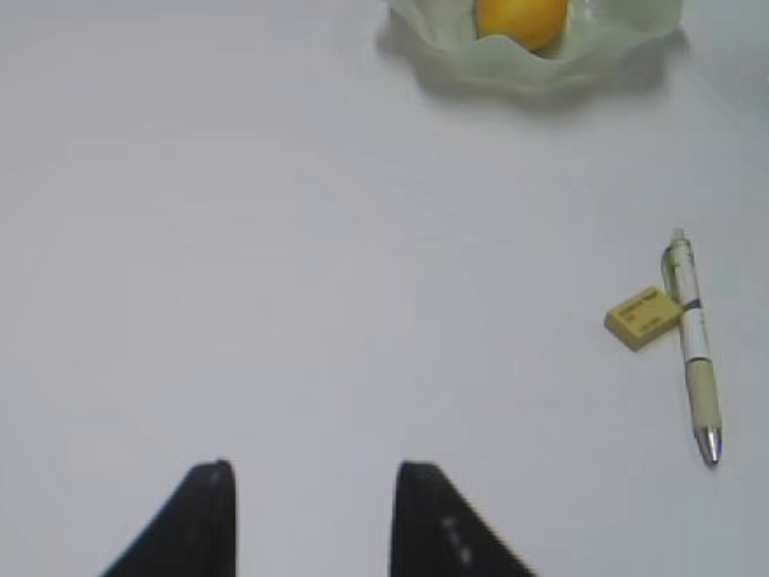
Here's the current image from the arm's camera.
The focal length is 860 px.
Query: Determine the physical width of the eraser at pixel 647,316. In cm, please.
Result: 2.3 cm or so.
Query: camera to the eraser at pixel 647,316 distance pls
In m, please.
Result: The camera is 0.429 m from the eraser at pixel 647,316.
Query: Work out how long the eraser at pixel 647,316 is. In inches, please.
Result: About 1.3 in.
